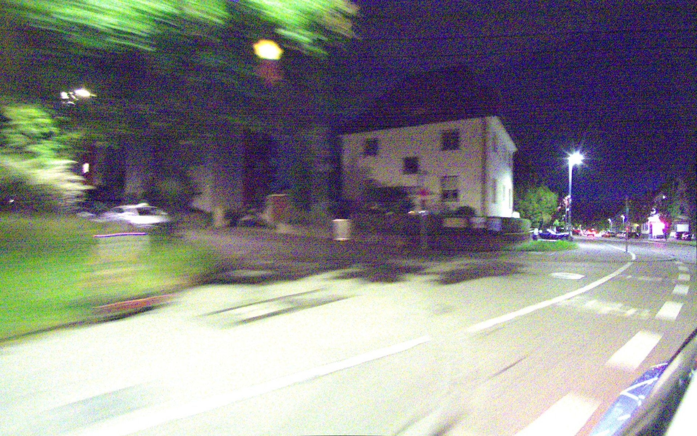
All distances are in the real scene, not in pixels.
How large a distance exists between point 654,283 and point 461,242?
8.60 metres

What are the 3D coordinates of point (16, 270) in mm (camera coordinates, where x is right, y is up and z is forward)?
(-4587, -769, 5052)

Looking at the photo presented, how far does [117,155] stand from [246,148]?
22.8 m

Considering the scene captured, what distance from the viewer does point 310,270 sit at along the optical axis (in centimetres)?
890

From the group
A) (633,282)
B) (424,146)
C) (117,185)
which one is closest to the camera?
(633,282)

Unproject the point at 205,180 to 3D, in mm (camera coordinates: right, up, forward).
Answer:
(-13106, 2997, 34098)

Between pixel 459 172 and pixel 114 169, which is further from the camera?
pixel 114 169

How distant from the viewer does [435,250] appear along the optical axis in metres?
16.2

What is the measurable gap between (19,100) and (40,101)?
2.92ft

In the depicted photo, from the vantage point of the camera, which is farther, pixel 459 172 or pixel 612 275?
pixel 459 172

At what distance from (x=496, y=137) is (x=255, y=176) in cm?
2417

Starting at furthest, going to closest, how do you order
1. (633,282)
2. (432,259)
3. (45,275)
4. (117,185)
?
(117,185) > (432,259) > (633,282) > (45,275)

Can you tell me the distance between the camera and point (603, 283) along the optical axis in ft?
28.3

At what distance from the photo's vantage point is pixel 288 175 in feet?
75.6

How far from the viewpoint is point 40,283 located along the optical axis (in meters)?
5.03

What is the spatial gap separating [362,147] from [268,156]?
17683 mm

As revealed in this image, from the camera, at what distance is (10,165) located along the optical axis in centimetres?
1338

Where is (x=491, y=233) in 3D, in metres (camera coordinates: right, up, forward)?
(7.18, -0.93, 17.48)

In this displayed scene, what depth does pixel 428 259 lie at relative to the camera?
41.4 ft

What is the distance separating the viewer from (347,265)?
409 inches

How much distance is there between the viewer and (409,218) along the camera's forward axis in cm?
1785

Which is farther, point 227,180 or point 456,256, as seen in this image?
point 227,180

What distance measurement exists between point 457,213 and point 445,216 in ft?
4.79
